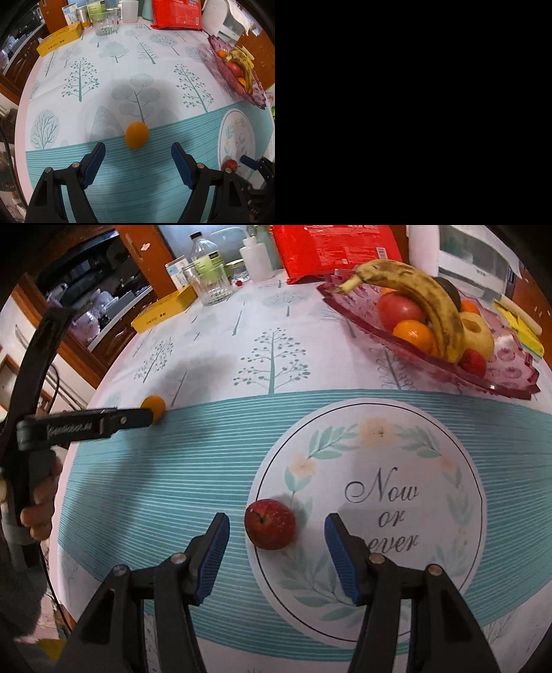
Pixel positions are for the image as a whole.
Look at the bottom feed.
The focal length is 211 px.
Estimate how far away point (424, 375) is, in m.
0.170
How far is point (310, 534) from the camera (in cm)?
14.2
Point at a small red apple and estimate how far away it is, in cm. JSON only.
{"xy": [270, 524], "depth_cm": 12.4}
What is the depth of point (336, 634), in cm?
10.7
